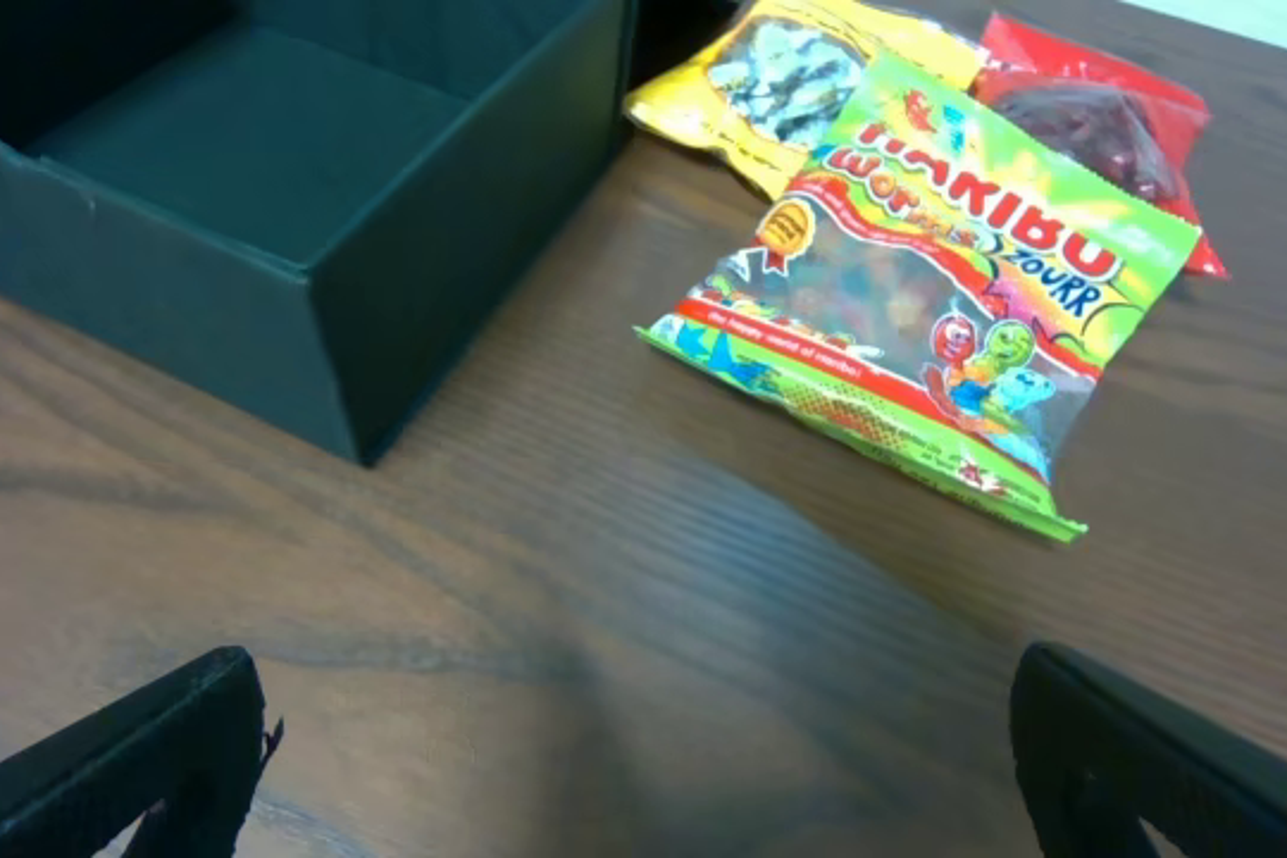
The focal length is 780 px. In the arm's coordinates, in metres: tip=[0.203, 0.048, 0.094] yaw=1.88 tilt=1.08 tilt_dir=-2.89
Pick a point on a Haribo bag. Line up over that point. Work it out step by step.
Haribo bag: pixel (930, 301)
Going straight down, the gripper lands at: (576, 850)
Error right in the image ≈ 0.110 m
Error up in the image ≈ 0.162 m
Image right, in the arm's axes = (cos(yaw), sin(yaw)) = (cos(1.88), sin(1.88)) = (-0.304, 0.953)
Image up, in the arm's axes = (-sin(yaw), cos(yaw)) = (-0.953, -0.304)
Move = error right · image right + error up · image up = 0.110 · (-0.304, 0.953) + 0.162 · (-0.953, -0.304) = (-0.188, 0.056) m
Target = tip + move = (0.203, 0.048) + (-0.188, 0.056) = (0.015, 0.104) m
Distance to move = √((-0.188)² + 0.056²) = 0.196 m
Already lined up (within 0.02 m)? 0.196 ≥ 0.02, so no
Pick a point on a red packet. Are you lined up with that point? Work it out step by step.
Red packet: pixel (1099, 108)
Going straight down, the gripper lands at: (576, 850)
Error right in the image ≈ 0.213 m
Error up in the image ≈ 0.285 m
Image right, in the arm's axes = (cos(yaw), sin(yaw)) = (cos(1.88), sin(1.88)) = (-0.304, 0.953)
Image up, in the arm's axes = (-sin(yaw), cos(yaw)) = (-0.953, -0.304)
Move = error right · image right + error up · image up = 0.213 · (-0.304, 0.953) + 0.285 · (-0.953, -0.304) = (-0.336, 0.116) m
Target = tip + move = (0.203, 0.048) + (-0.336, 0.116) = (-0.133, 0.164) m
Distance to move = √((-0.336)² + 0.116²) = 0.355 m
Lined up (within 0.02 m)? 0.355 ≥ 0.02, so no
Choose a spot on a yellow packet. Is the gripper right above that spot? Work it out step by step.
Yellow packet: pixel (744, 106)
Going straight down, the gripper lands at: (576, 850)
Error right in the image ≈ 0.056 m
Error up in the image ≈ 0.274 m
Image right, in the arm's axes = (cos(yaw), sin(yaw)) = (cos(1.88), sin(1.88)) = (-0.304, 0.953)
Image up, in the arm's axes = (-sin(yaw), cos(yaw)) = (-0.953, -0.304)
Move = error right · image right + error up · image up = 0.056 · (-0.304, 0.953) + 0.274 · (-0.953, -0.304) = (-0.278, -0.030) m
Target = tip + move = (0.203, 0.048) + (-0.278, -0.030) = (-0.075, 0.018) m
Distance to move = √((-0.278)² + (-0.030)²) = 0.280 m
Lined up (within 0.02 m)? 0.280 ≥ 0.02, so no
